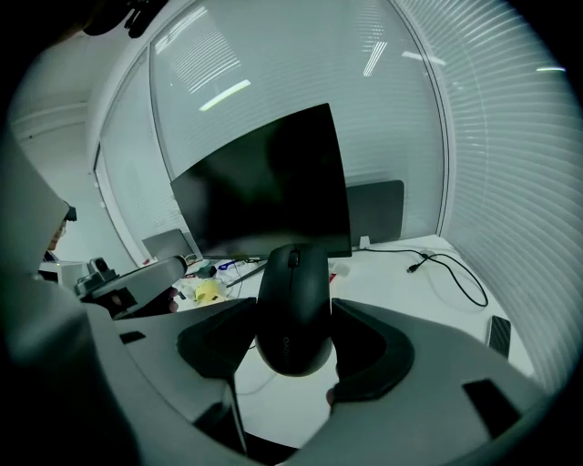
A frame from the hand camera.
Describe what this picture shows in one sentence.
A wide-angle view shows a gripper holding a black computer mouse above a white desk with a dark monitor, a black cable and some clutter, beside glass panels and blinds.

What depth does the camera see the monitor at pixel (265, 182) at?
32.5 cm.

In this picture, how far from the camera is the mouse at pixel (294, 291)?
9.1 cm.

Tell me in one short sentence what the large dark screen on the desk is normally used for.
It is normally used to display images and text from a computer.

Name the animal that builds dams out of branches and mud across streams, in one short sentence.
The beaver builds dams out of branches and mud.

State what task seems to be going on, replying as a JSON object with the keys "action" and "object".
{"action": "picking up or placing", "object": "black computer mouse"}

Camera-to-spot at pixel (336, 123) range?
37.9 cm.

